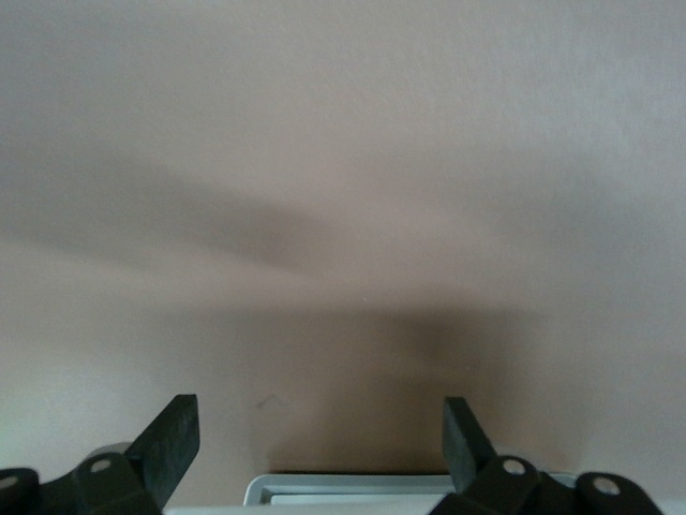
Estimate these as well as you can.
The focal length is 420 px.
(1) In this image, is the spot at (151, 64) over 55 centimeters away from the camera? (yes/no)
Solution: no
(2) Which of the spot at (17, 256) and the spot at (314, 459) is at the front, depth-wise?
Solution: Out of the spot at (17, 256) and the spot at (314, 459), closest to the camera is the spot at (17, 256).
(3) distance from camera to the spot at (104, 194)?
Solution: The camera is separated from the spot at (104, 194) by 25.3 centimeters.
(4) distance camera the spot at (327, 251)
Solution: The distance between the lens and the spot at (327, 251) is 26.9 centimeters.
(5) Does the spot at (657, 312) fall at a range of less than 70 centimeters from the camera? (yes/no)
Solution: yes
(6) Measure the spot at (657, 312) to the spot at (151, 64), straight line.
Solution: The direct distance between the spot at (657, 312) and the spot at (151, 64) works out to 35.6 centimeters.
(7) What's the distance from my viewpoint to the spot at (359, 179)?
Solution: The distance between the lens and the spot at (359, 179) is 24.7 centimeters.
